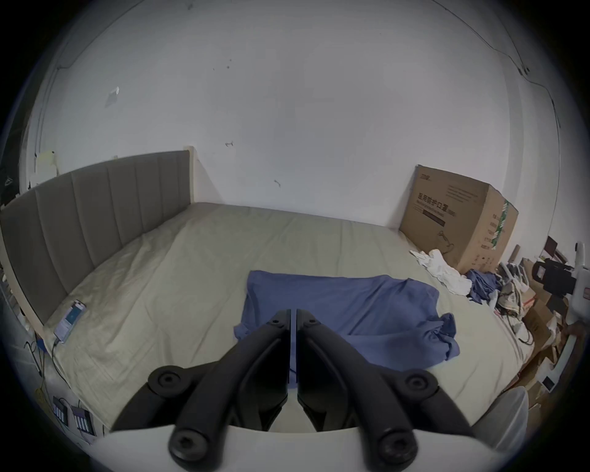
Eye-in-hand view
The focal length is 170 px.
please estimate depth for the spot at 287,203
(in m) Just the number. 1.118
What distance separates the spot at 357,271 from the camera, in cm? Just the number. 60.1
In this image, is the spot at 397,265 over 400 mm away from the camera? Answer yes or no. Yes
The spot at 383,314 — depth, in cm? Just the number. 41.3
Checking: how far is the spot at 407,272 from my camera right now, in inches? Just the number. 24.8
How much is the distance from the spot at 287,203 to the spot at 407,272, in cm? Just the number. 80.1
